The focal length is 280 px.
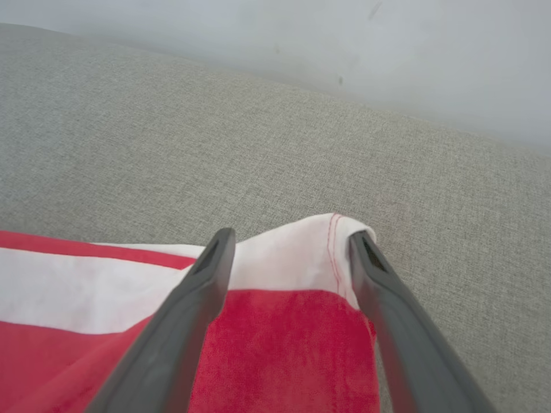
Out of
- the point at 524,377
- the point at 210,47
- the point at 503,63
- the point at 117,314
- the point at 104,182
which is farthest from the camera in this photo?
the point at 210,47

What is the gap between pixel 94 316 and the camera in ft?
0.501

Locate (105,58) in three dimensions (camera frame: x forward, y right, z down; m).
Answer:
(0.299, -0.166, -0.146)

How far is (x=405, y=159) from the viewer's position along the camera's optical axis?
190 millimetres

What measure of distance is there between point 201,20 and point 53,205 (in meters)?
0.327

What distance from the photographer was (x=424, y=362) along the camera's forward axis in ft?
0.185

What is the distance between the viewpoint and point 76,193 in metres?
0.200

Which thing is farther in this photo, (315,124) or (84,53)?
(84,53)

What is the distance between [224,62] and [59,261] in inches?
14.55

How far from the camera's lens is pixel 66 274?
166 millimetres

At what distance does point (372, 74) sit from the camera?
34.3 cm

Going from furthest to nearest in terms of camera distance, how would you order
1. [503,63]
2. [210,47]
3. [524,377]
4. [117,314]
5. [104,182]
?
1. [210,47]
2. [503,63]
3. [104,182]
4. [117,314]
5. [524,377]

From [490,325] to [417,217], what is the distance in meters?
0.068

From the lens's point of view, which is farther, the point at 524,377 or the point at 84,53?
the point at 84,53

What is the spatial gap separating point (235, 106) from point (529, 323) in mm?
238

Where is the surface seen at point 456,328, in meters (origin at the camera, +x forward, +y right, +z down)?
(0.126, 0.088, 0.060)

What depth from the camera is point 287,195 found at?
181 mm

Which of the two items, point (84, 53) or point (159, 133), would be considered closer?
point (159, 133)

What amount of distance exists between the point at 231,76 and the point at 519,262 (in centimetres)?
25.7

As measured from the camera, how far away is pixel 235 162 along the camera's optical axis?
0.662 ft

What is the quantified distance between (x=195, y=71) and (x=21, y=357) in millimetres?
243

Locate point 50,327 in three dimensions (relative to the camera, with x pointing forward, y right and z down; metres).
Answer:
(0.154, -0.121, 0.065)

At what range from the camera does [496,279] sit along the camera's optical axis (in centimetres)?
13.7
